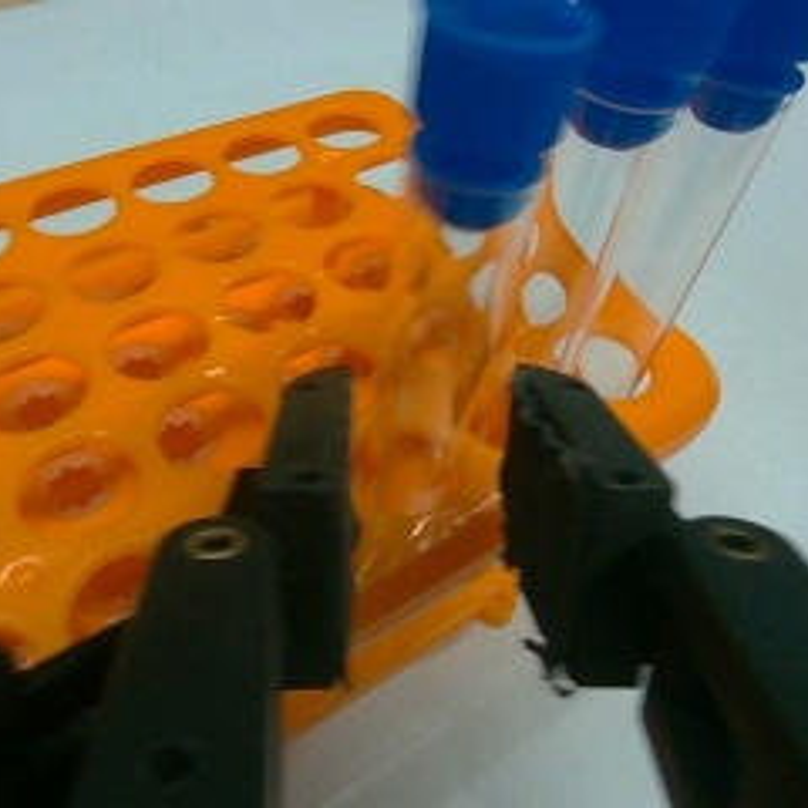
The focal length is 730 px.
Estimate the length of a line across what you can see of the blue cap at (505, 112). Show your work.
True span ≈ 1.2 cm
Opposite edges: (414, 98), (560, 121)
Span in the image = √((560 − 414)² + (121 − 98)²) = 148 px
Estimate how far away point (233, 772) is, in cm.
4.7
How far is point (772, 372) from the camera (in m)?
0.203
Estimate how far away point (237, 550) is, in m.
0.069
